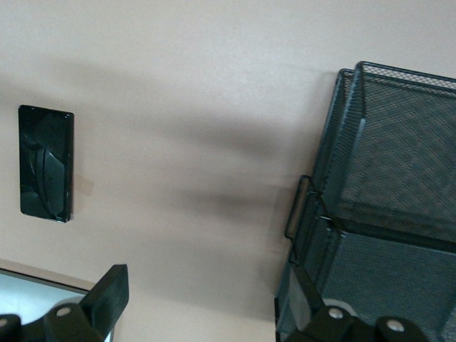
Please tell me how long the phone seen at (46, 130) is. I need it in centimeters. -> 15.8 cm or so.
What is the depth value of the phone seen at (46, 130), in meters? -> The depth is 0.365 m.
